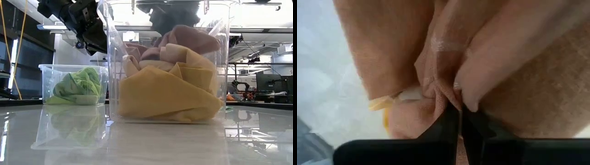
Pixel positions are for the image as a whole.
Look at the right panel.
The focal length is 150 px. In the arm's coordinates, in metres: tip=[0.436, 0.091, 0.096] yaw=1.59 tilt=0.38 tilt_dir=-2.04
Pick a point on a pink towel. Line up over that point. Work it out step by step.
Pink towel: pixel (448, 87)
Where the gripper would land: (478, 83)
Offset right in the image ≈ -0.005 m
Offset up in the image ≈ 0.018 m, ignoring height (the point only appears below the landing spot because of the viewpoint)
Image right, in the arm's axes = (cos(yaw), sin(yaw)) = (cos(1.59), sin(1.59)) = (-0.019, 1.000)
Image up, in the arm's axes = (-sin(yaw), cos(yaw)) = (-1.000, -0.019)
Move = offset right × image right + offset up × image up = -0.005 × (-0.019, 1.000) + 0.018 × (-1.000, -0.019) = (-0.018, -0.005) m
New position = tip + move = (0.436, 0.091) + (-0.018, -0.005) = (0.418, 0.086) m
Distance to move = √((-0.018)² + (-0.005)²) = 0.019 m
Lined up already (within 0.02 m)? 0.019 < 0.02, so yes
